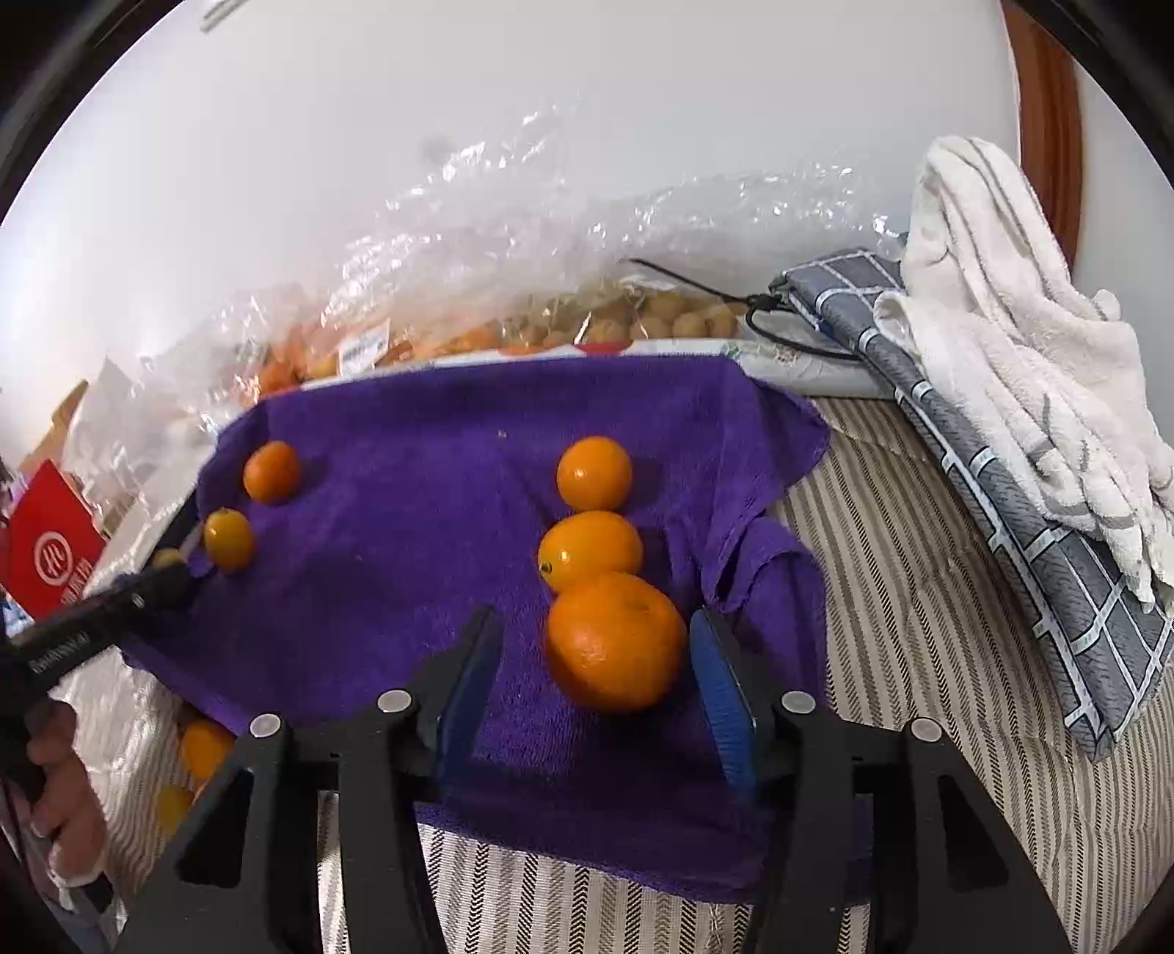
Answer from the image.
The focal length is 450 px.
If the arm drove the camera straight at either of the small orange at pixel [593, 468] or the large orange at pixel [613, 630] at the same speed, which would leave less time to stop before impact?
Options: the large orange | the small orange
the large orange
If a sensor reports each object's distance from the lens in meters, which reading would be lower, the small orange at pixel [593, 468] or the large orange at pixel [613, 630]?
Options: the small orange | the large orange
the large orange
